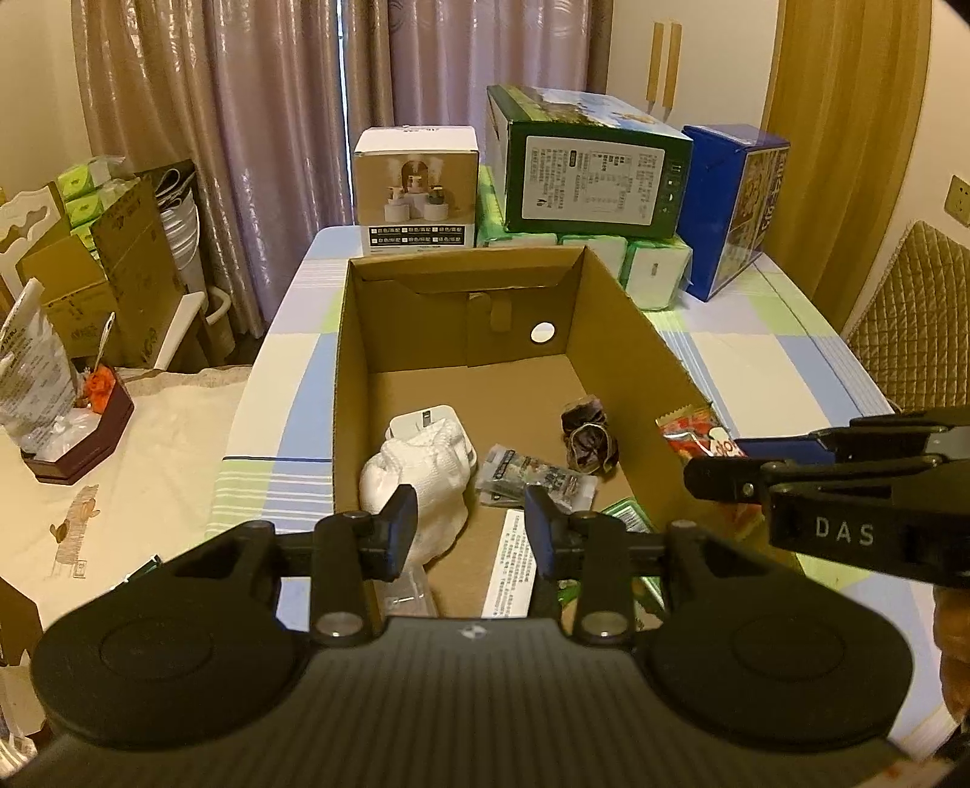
1. Which lies at a shorter distance from the camera: the blue box seen at (734, 207) or the open cardboard box seen at (461, 261)?
the open cardboard box
2. If you measured the dark scrunchie seen at (588, 437) with a tape, what would you get along its longest side?
approx. 0.061 m
3. Work out how far the green box seen at (588, 176) is from the camera's viewpoint.
approx. 0.422 m
4. Guess how far the white charger seen at (425, 419) is from the lens.
approx. 0.348 m
5. Guess how far the white box seen at (416, 182) is from the lens.
approx. 0.450 m
6. Tell me how far into the scene the dark scrunchie seen at (588, 437) sits, measured from the camera.
approx. 0.339 m
